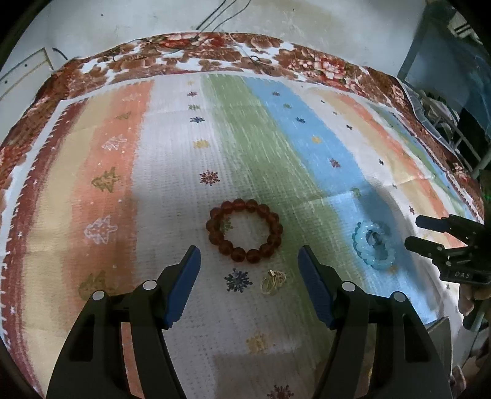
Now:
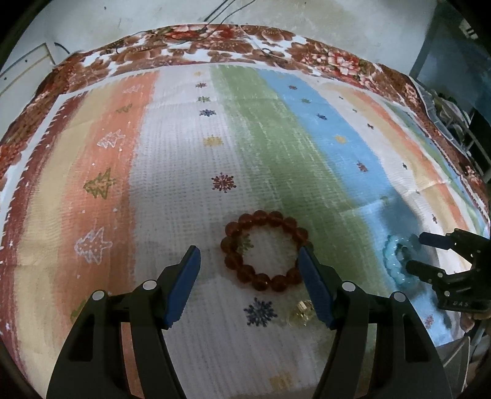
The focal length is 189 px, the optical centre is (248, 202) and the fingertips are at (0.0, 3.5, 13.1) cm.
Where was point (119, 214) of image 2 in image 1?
[123, 204]
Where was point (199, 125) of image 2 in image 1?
[190, 130]
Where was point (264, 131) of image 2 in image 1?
[246, 135]
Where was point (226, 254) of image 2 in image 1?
[210, 232]
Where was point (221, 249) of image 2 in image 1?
[206, 229]
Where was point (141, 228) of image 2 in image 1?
[142, 215]
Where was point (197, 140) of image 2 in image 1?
[189, 143]
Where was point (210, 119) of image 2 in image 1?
[199, 125]
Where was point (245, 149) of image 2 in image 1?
[228, 151]
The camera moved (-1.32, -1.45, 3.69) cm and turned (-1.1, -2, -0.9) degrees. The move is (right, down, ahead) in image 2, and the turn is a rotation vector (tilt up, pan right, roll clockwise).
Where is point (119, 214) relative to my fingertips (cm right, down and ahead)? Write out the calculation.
In image 1: (123, 204)
Lens distortion: too large to triangulate
Depth: about 14.0 cm
Right of the camera: about -11.6 cm
Down from the camera: about 1.1 cm
Offset = (right, down, depth) - fingertips = (-11.6, 1.1, 14.0) - (0.0, 3.5, 13.1) = (-11.6, -2.4, 0.9) cm
Between the fingers? no
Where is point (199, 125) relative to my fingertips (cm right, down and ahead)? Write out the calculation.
In image 1: (190, 130)
Lens distortion: small
Without the rotation = (190, 130) rotated by (1.1, 2, 0.9) degrees = (198, 126)
Shift in x = 198 - 199 = -1 px, too small to triangulate
Depth: about 21.8 cm
Right of the camera: about -6.2 cm
Down from the camera: about -9.7 cm
Offset = (right, down, depth) - fingertips = (-6.2, -9.7, 21.8) - (0.0, 3.5, 13.1) = (-6.2, -13.2, 8.7) cm
Between the fingers? no
